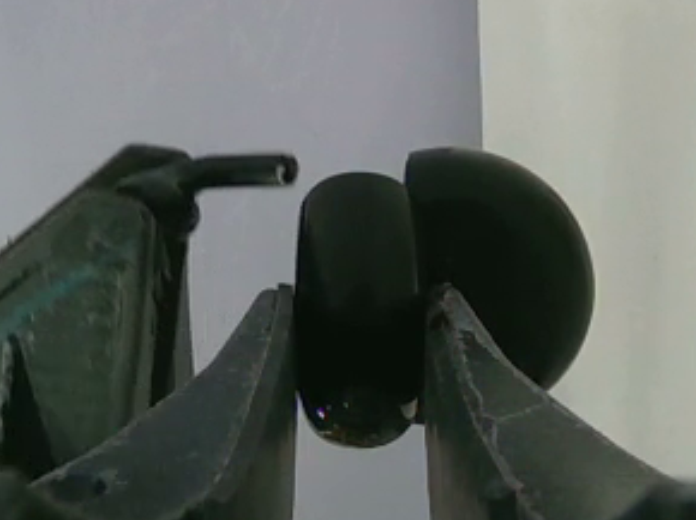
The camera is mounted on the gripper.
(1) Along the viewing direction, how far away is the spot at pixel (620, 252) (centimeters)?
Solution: approximately 47.5 centimeters
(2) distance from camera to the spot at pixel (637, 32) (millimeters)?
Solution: approximately 416 millimeters
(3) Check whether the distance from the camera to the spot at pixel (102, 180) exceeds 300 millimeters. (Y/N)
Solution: N
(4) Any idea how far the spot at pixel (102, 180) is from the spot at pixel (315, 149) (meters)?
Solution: approximately 0.640 meters
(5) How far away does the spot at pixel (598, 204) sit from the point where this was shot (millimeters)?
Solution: approximately 495 millimeters
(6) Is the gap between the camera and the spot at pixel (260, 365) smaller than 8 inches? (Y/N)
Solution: Y
